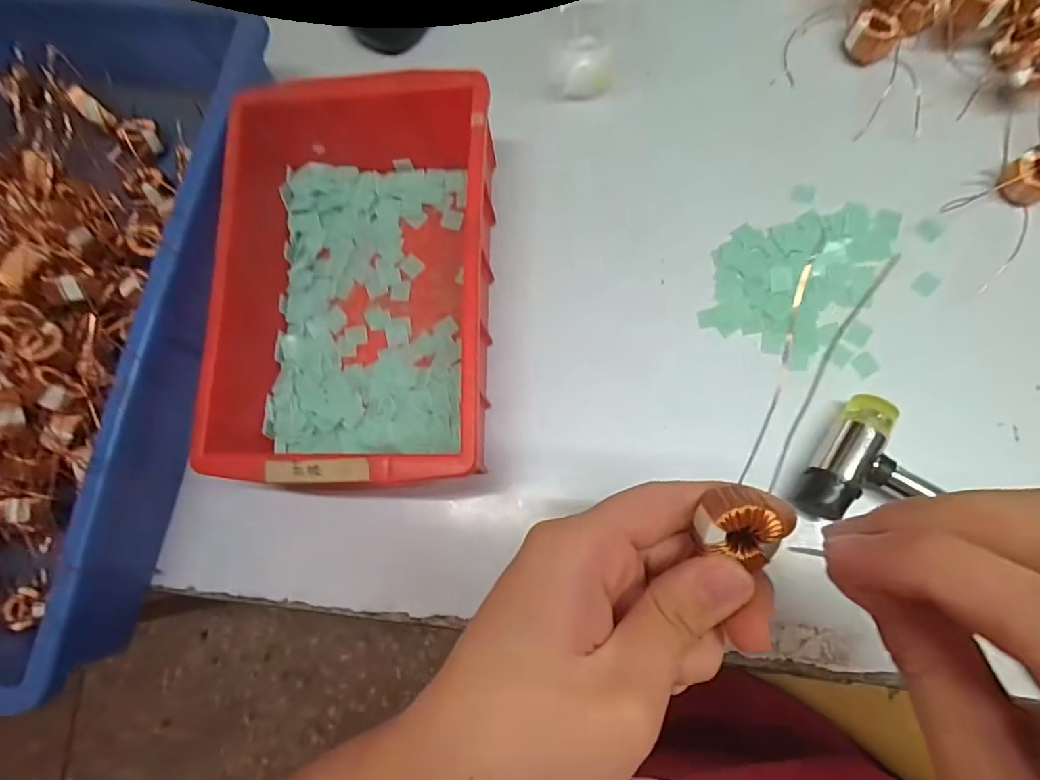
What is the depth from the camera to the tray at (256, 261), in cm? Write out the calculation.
Edge pixels: (339, 76), (342, 487)
True size across the view: about 21.0 cm
Size in the image = sqrt((342 - 339)^2 + (487 - 76)^2) = 411 px
Focal length: about 530 px
Depth = focal length * true size / size in the image = 530 * 21.0 / 411 = 27.1 cm
